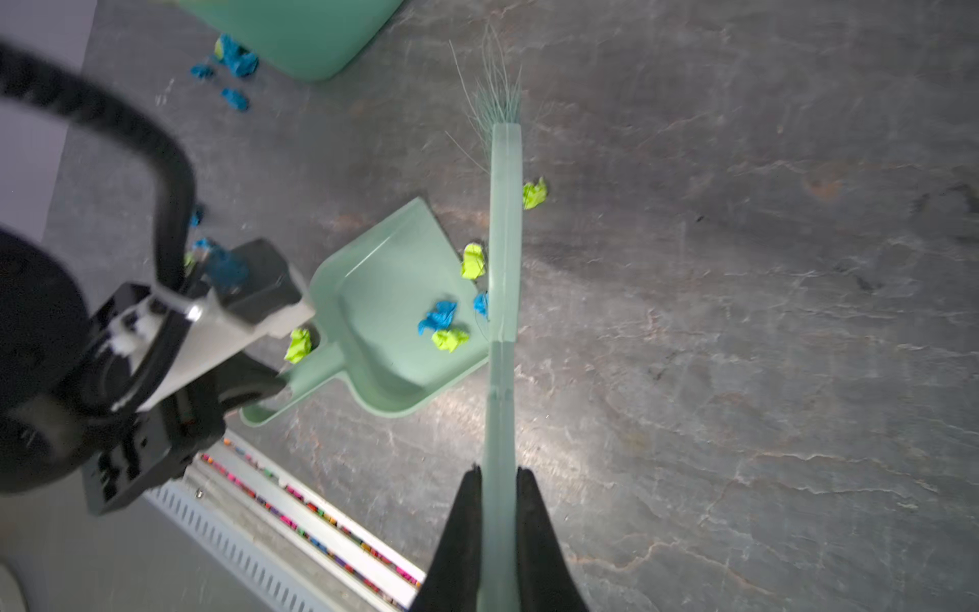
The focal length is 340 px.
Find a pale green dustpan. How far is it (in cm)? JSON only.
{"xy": [382, 281], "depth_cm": 31.8}
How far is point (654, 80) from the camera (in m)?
0.261
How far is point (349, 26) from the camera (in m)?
0.293
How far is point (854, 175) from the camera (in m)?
0.229
